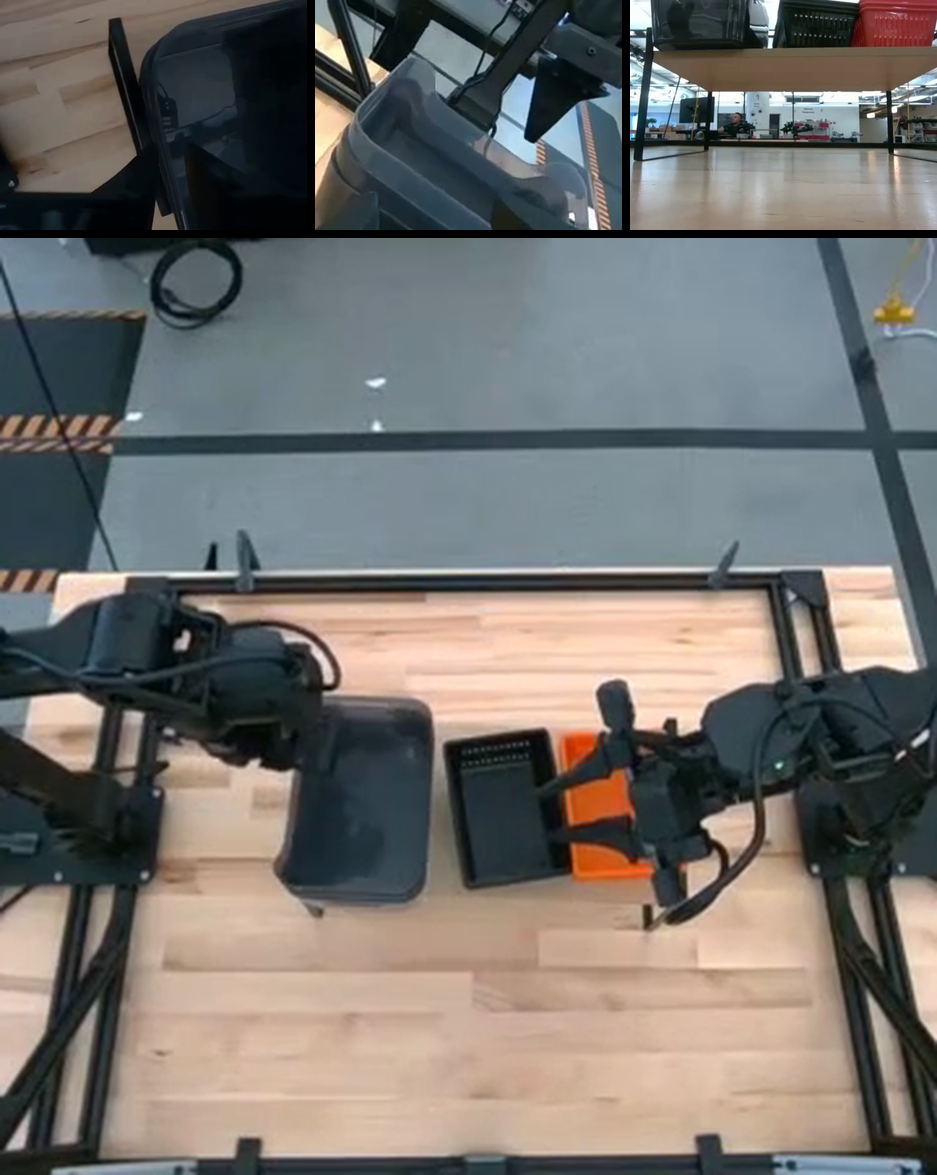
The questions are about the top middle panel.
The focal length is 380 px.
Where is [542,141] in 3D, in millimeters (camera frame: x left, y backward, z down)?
(-590, -3318, 218)

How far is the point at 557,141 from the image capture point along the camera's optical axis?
11.505 ft

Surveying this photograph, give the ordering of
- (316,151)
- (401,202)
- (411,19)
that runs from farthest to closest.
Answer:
(411,19)
(316,151)
(401,202)

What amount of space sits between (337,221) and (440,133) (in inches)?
10.53

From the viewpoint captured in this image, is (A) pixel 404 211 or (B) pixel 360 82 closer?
(A) pixel 404 211

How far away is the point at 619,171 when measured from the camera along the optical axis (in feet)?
12.334

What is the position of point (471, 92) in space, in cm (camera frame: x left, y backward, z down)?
(-0.2, -61.9, -3.4)

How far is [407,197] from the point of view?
24.6cm

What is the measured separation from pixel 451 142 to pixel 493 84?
0.892 feet

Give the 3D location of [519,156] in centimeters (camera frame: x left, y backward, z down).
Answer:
(-36.9, -296.5, 31.0)

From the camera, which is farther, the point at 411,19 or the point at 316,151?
the point at 411,19

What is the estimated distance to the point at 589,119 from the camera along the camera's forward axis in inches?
169.80

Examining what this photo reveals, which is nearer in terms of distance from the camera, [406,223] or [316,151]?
[406,223]

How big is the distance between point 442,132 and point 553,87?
10.0cm

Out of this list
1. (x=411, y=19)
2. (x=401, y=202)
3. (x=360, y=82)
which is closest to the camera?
(x=401, y=202)

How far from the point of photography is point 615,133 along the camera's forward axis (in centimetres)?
446.3

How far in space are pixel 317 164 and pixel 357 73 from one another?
184 millimetres

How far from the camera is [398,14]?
975 millimetres

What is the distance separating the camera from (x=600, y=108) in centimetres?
481.7

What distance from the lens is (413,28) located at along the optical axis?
99.5 centimetres

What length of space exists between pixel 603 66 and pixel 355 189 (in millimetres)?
184

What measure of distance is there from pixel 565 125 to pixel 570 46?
3.682 m

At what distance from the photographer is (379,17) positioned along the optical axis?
0.973 metres
